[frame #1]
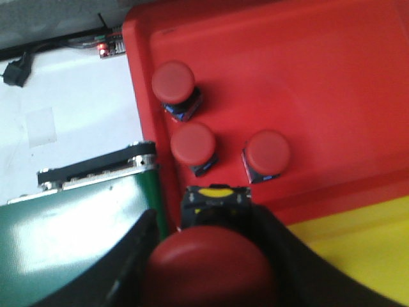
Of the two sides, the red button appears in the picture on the right.
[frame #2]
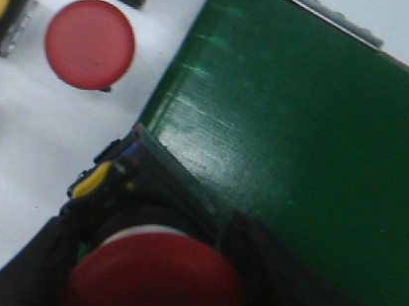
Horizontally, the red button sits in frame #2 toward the left.
